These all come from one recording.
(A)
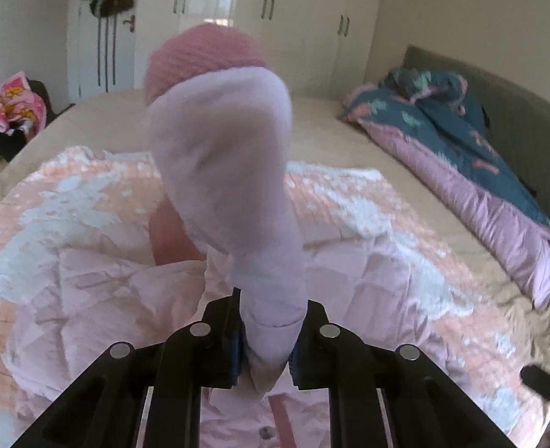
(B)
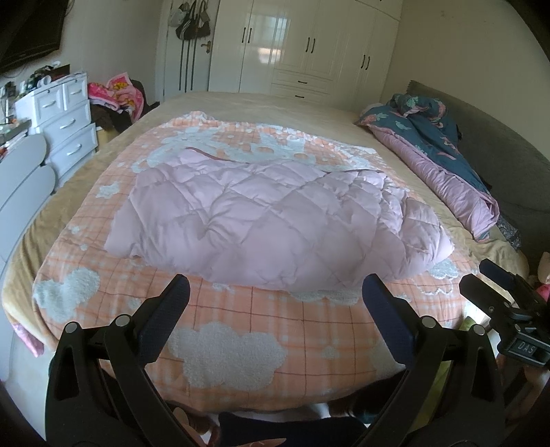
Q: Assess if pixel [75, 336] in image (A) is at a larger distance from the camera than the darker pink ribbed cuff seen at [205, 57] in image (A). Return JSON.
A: {"result": true}
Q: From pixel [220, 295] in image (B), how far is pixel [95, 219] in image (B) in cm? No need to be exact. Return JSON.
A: {"result_cm": 31}
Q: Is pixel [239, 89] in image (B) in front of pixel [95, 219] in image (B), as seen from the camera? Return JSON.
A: {"result": false}
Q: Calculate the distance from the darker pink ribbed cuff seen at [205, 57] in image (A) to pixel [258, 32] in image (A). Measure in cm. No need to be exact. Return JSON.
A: {"result_cm": 257}
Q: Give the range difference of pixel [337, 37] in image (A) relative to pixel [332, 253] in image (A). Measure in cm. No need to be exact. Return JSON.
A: {"result_cm": 174}
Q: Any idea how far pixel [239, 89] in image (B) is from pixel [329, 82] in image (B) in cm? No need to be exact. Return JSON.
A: {"result_cm": 119}
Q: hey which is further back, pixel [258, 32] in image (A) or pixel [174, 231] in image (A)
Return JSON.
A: {"result": "pixel [258, 32] in image (A)"}
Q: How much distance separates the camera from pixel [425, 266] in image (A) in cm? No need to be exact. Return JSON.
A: {"result_cm": 45}
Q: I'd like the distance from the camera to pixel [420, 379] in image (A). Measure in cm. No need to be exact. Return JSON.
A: {"result_cm": 5}
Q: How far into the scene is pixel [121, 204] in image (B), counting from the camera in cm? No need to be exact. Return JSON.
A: {"result_cm": 37}
